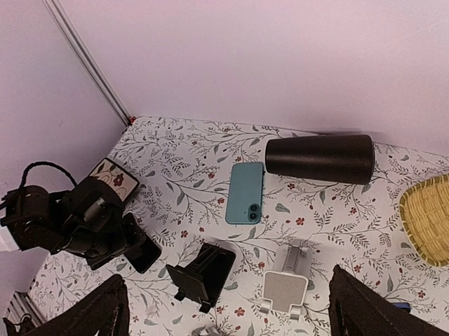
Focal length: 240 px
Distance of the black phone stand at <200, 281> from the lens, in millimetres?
317
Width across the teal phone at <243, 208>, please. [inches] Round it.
3
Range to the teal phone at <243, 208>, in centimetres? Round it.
47
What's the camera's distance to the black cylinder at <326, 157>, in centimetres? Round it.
41
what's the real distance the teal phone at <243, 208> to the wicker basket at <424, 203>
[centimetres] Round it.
38
